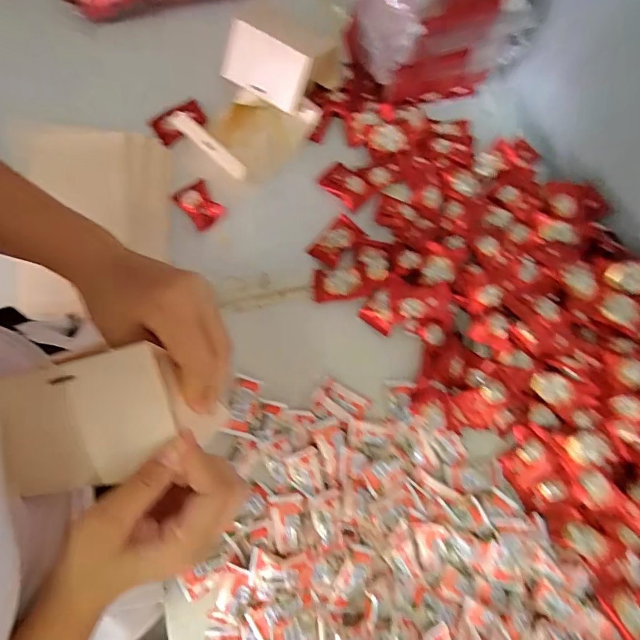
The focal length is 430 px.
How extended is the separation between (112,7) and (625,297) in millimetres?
839

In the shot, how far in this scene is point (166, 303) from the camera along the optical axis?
23.8cm

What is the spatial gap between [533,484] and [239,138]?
0.626 metres

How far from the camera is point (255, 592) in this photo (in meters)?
0.469

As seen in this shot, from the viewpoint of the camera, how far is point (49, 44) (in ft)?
2.357

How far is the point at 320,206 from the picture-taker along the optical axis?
65.5cm

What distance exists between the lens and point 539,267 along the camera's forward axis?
0.602 metres

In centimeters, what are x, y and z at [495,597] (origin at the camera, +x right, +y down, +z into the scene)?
(20.8, 32.9, 49.6)

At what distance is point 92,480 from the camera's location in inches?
9.79

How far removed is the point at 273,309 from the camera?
0.592 meters

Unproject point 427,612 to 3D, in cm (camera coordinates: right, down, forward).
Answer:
(12.7, 34.7, 49.2)

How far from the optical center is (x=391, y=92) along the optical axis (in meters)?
0.711

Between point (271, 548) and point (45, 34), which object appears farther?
point (45, 34)

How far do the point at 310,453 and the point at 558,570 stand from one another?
33.3cm

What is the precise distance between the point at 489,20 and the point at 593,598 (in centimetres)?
77.7

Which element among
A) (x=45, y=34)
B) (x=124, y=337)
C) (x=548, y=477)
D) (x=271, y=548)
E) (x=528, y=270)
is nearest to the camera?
(x=124, y=337)

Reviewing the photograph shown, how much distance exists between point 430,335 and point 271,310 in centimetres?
22.3

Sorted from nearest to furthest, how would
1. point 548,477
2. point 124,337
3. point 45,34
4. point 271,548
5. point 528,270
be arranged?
point 124,337 → point 271,548 → point 548,477 → point 528,270 → point 45,34

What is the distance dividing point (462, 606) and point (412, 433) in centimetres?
20.4

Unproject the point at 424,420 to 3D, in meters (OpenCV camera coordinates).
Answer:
(0.135, 0.133, 0.557)

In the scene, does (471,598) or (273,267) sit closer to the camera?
(471,598)

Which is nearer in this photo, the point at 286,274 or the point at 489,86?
the point at 286,274

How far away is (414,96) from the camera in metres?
0.723
